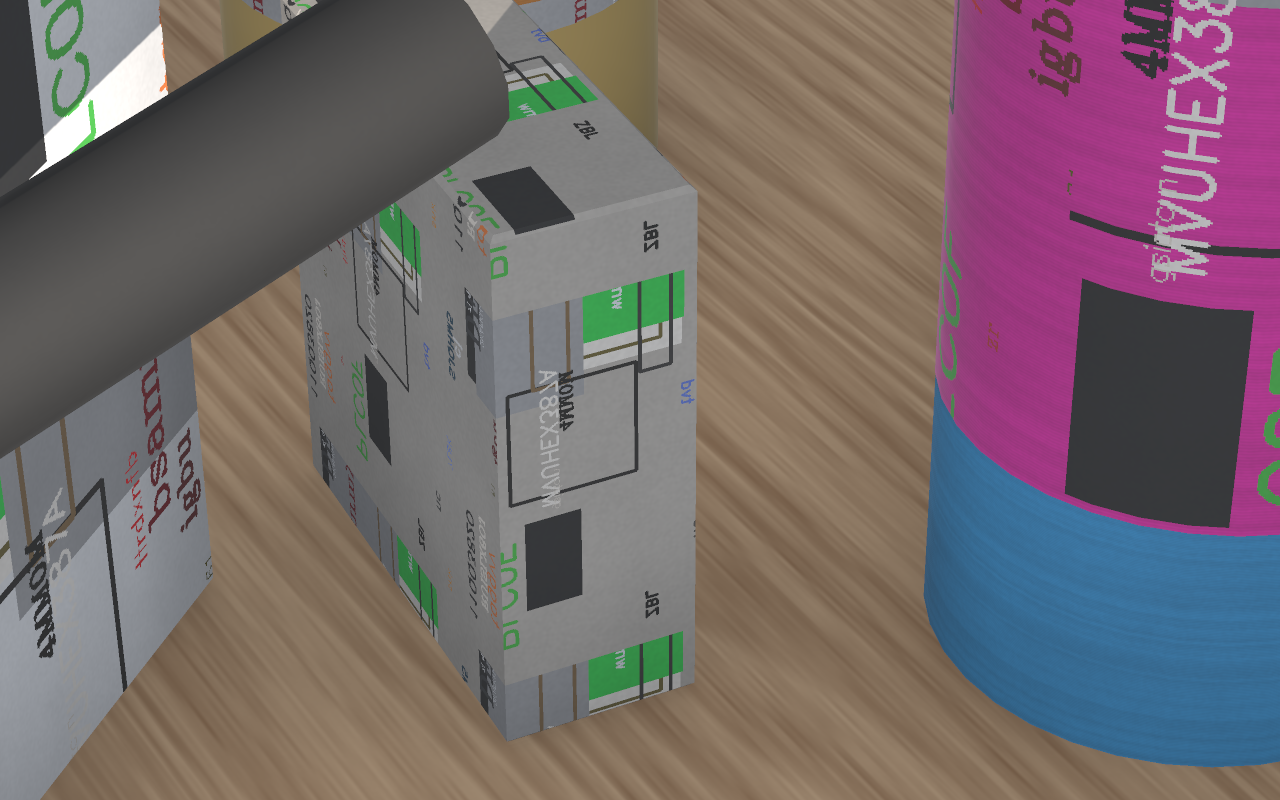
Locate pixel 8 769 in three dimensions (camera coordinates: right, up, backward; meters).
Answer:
(-0.084, -0.049, -0.464)

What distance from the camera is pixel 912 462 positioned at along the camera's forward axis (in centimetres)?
54.0

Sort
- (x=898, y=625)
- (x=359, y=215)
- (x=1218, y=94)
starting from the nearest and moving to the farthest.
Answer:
(x=359, y=215)
(x=1218, y=94)
(x=898, y=625)

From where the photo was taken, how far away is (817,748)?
0.484m

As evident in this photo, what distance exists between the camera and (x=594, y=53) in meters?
0.581

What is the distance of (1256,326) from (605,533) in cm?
9.3

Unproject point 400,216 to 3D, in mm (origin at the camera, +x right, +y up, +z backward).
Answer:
(-32, 25, -468)

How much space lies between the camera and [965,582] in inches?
19.25

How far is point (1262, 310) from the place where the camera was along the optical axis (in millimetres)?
437

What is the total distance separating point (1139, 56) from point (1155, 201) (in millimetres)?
20

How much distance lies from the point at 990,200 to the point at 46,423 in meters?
0.152

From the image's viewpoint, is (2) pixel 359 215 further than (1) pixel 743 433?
No

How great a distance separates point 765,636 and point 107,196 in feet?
0.603

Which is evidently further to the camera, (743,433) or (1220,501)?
(743,433)

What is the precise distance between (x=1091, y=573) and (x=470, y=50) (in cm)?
14.5

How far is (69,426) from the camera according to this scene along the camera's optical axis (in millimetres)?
461

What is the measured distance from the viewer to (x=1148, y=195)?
0.432 m

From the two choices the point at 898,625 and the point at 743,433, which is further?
the point at 743,433

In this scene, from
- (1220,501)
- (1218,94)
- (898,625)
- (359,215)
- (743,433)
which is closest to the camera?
(359,215)

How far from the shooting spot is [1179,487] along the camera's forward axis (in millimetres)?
455

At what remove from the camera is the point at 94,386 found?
1.134ft

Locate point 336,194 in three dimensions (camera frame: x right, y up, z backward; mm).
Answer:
(-31, 21, -355)

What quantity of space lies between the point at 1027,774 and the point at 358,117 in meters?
0.170
